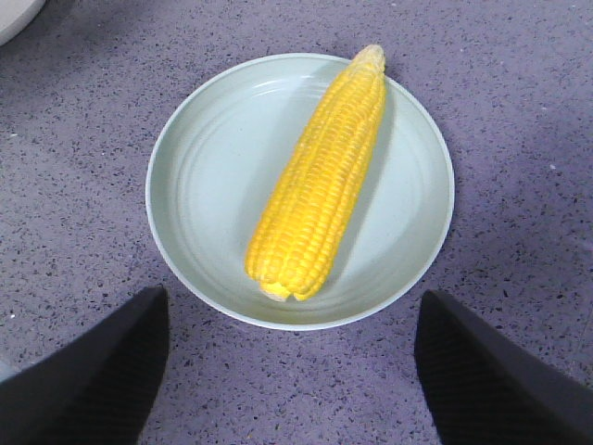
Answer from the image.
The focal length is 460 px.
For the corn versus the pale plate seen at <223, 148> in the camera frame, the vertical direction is down.
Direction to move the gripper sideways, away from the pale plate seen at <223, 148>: right.
